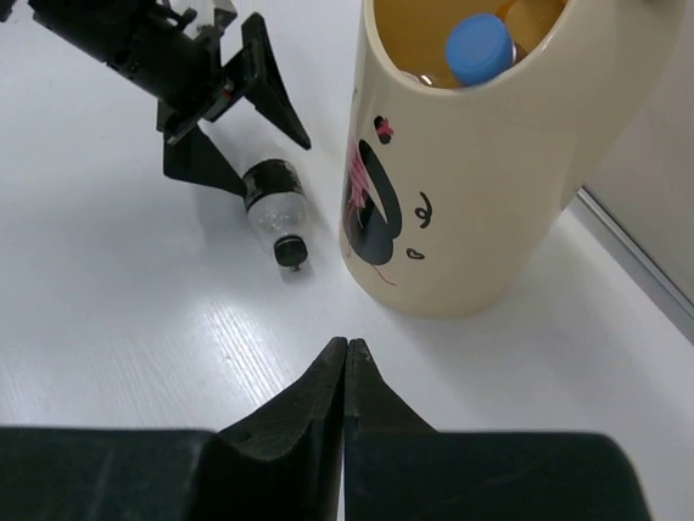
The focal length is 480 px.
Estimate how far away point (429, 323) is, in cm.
48.6
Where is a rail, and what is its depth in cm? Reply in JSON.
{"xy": [660, 286], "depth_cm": 53.0}
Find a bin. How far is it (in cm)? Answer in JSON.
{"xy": [477, 183], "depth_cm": 30.5}
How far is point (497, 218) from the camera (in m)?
0.339
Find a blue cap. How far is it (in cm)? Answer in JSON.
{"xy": [477, 46], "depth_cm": 24.4}
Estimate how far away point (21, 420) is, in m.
0.411
